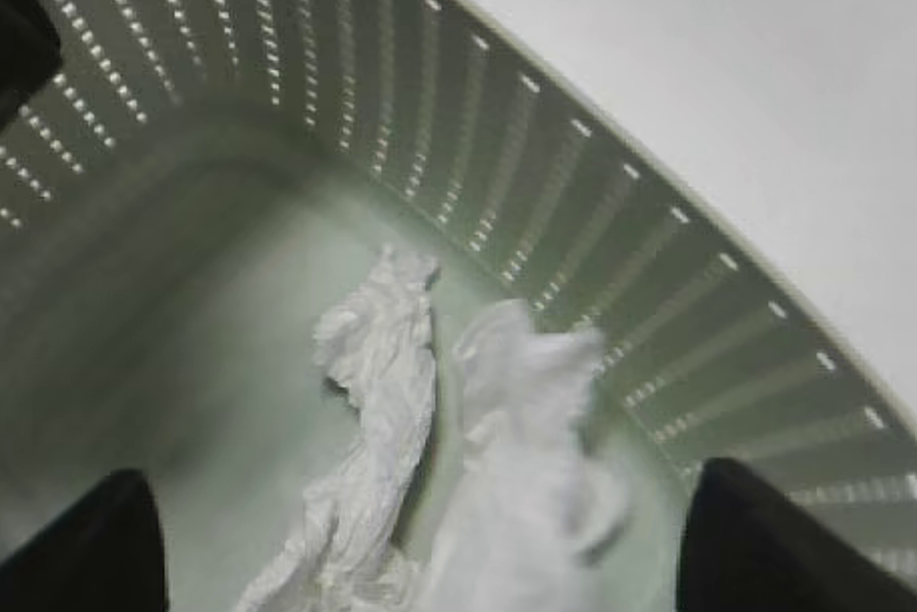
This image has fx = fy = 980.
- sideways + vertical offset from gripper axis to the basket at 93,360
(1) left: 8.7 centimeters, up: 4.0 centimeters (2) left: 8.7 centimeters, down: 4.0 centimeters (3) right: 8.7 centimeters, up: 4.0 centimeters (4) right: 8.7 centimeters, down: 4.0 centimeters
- 2
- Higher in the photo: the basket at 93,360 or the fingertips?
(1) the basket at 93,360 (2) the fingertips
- 1
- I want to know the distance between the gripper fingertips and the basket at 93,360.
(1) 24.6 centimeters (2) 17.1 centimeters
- 2
